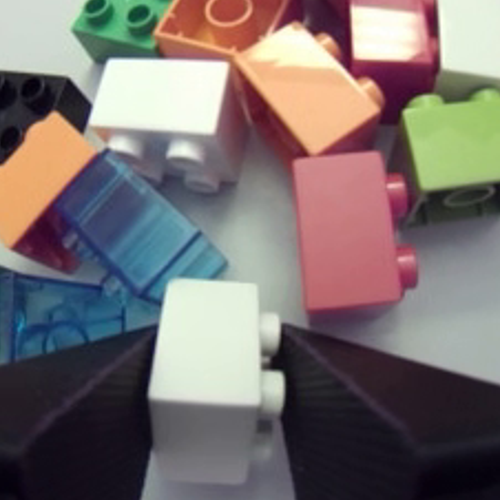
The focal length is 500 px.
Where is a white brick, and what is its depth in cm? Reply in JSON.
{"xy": [204, 383], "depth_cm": 8.7}
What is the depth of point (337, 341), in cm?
8.7
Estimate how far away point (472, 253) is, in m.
0.119
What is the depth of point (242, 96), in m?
0.127
